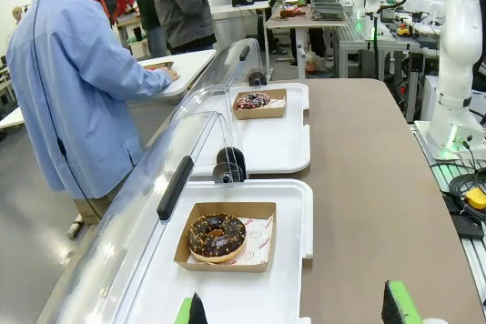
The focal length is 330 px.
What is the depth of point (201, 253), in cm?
47.8
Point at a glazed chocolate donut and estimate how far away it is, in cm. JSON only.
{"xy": [217, 236], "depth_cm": 50.5}
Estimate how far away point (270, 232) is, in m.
0.528
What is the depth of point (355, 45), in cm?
211.0
